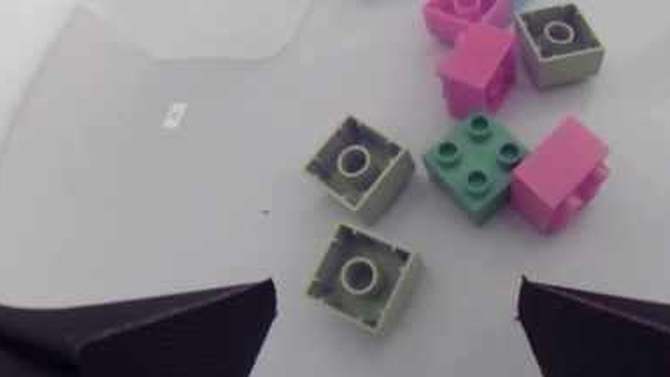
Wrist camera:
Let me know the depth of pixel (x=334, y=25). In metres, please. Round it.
0.22 metres
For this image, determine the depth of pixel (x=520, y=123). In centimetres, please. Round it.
16 centimetres
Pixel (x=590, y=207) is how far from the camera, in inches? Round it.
5 inches
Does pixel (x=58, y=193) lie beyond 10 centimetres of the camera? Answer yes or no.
Yes
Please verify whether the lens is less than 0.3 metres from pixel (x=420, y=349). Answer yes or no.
Yes
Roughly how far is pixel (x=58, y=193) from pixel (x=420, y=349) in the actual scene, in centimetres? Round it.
31 centimetres
